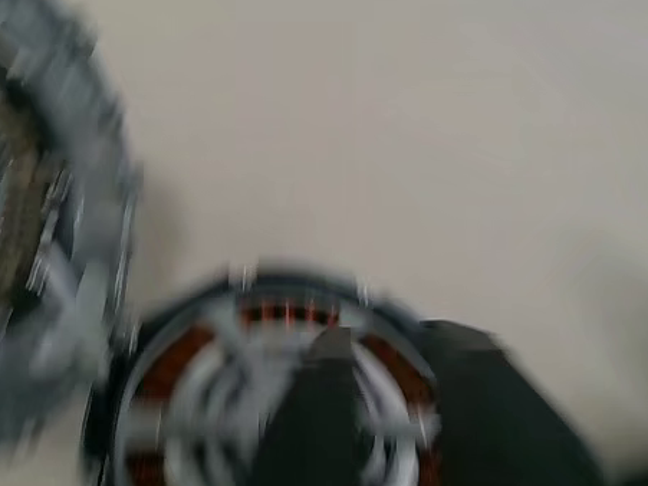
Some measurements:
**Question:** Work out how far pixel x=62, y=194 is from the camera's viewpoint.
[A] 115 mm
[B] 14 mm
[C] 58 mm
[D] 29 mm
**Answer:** [A] 115 mm

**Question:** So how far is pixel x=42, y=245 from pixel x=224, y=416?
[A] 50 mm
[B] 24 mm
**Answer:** [A] 50 mm

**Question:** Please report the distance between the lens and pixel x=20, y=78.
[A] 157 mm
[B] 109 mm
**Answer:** [B] 109 mm

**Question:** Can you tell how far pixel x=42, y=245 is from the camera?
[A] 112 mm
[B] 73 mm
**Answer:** [A] 112 mm

